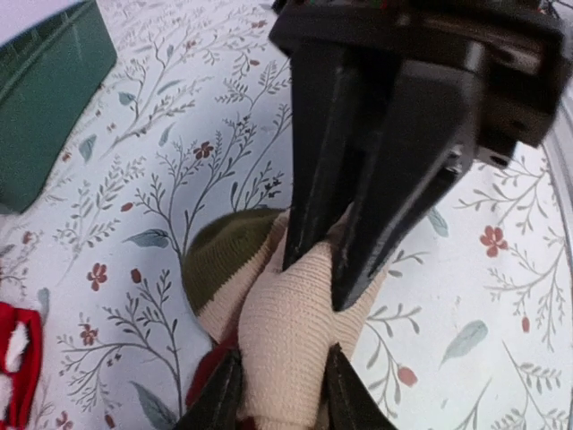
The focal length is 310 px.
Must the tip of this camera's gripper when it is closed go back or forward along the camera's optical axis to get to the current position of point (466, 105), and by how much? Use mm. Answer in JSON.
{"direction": "back", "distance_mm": 36}

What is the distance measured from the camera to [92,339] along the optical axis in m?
0.137

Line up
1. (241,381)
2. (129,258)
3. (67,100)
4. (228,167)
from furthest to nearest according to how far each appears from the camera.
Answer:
1. (67,100)
2. (228,167)
3. (129,258)
4. (241,381)

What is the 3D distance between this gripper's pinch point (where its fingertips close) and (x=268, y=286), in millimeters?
30

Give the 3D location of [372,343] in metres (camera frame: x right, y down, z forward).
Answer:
(0.040, 0.060, 0.125)

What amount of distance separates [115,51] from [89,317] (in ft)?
0.950

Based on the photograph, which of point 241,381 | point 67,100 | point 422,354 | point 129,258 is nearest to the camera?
point 241,381

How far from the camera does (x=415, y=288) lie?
0.134m

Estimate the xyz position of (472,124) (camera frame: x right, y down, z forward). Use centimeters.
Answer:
(5.1, -2.3, 6.9)

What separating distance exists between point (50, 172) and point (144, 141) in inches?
3.92

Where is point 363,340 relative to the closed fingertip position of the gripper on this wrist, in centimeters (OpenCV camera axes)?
(3.5, 0.7, 3.2)

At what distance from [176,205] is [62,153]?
149 millimetres

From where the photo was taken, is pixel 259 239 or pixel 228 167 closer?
pixel 259 239

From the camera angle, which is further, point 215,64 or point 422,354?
point 215,64

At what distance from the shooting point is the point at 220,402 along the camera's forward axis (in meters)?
0.064

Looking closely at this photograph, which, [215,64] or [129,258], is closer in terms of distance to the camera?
[129,258]

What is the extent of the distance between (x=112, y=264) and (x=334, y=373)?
14.2 centimetres

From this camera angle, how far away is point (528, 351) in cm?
10.7

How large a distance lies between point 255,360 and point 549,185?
0.207 metres

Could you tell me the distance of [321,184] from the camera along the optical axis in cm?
8.9

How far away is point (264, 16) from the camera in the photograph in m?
0.290

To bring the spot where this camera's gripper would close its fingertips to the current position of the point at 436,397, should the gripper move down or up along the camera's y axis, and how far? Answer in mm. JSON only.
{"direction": "down", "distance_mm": 32}

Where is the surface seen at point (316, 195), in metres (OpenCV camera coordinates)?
(0.010, -0.004, 0.090)

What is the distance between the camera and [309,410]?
0.068 meters

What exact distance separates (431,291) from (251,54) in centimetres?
23.6

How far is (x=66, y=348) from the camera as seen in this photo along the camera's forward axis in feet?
0.443

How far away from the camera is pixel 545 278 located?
0.404ft
